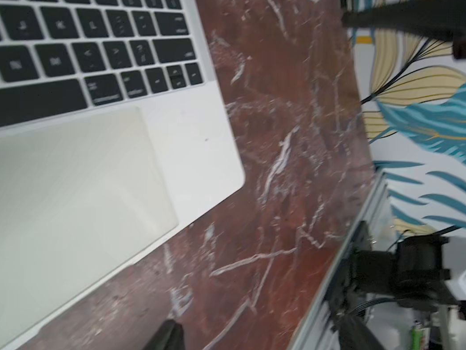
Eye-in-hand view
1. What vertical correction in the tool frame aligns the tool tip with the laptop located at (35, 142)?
Up: 2.6 centimeters.
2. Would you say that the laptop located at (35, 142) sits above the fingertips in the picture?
Yes.
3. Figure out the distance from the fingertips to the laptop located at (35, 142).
Roughly 14.4 centimeters.
